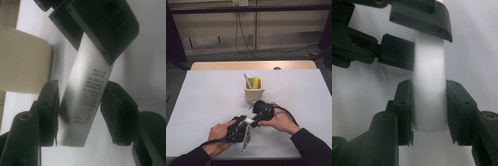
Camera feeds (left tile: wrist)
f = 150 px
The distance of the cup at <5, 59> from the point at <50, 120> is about 5.2 inches.
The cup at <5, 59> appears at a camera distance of 6.6 inches.
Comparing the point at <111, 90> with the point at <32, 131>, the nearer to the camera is the point at <32, 131>.
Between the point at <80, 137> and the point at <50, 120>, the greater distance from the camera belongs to the point at <80, 137>.
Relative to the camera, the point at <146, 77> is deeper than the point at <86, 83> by 0.9 inches.
